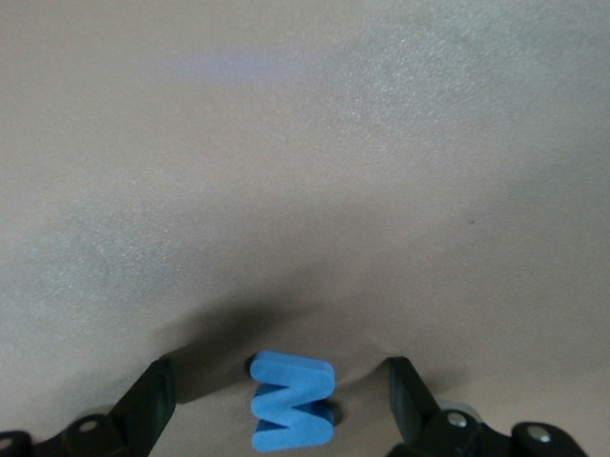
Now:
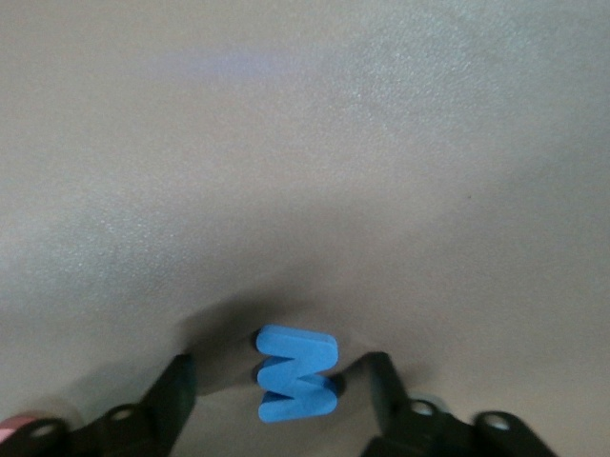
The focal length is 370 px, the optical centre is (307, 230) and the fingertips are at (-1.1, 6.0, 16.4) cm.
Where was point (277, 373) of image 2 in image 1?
[270, 402]
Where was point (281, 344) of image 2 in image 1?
[275, 371]
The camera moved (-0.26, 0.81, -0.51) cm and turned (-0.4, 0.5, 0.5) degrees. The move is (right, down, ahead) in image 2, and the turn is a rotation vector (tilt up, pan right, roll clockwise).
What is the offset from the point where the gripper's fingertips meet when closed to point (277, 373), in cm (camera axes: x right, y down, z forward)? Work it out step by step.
Match in image 1: (270, 402)
Lens distortion: small
With the camera's turn undone = (270, 402) rotated by (0.4, -0.5, -0.5) degrees = (268, 399)
Shift in y = 399 − 373 = 26 px
Pixels from centre = 399 − 230 = 169 px
Depth = (focal length × move down − pixels from centre × move ahead) ÷ shift = (370 × 0.81 − 169 × (-0.51)) ÷ 26 = (299.7 − (-86.19)) ÷ 26 = 385.89 ÷ 26 = 14.8 cm
Right of the camera = (x − centre x) × depth ÷ focal length = (277 − 307) × 14.8 ÷ 370 = -1.2 cm
Down from the camera = (y − centre y) × depth ÷ focal length = (373 − 230) × 14.8 ÷ 370 = 5.7 cm
From the fingertips = (right, down, depth) − fingertips = (-1.2, 5.7, 14.8) − (-1.1, 6.0, 16.4) = (-0.1, -0.3, -1.6) cm
Between the fingers? yes
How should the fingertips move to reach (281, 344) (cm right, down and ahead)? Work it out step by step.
Match in image 1: (275, 371)
Lens distortion: small
With the camera's turn undone = (275, 371) rotated by (0.4, -0.5, -0.5) degrees = (273, 368)
Shift in y = 368 − 344 = 24 px
Pixels from centre = 368 − 230 = 138 px
Depth = (focal length × move down − pixels from centre × move ahead) ÷ shift = (370 × 0.81 − 138 × (-0.51)) ÷ 24 = (299.7 − (-70.38)) ÷ 24 = 370.08 ÷ 24 = 15.4 cm
Right of the camera = (x − centre x) × depth ÷ focal length = (281 − 307) × 15.4 ÷ 370 = -1.1 cm
Down from the camera = (y − centre y) × depth ÷ focal length = (344 − 230) × 15.4 ÷ 370 = 4.7 cm
From the fingertips = (right, down, depth) − fingertips = (-1.1, 4.7, 15.4) − (-1.1, 6.0, 16.4) = (0.0, -1.3, -1.0) cm
Between the fingers? maybe
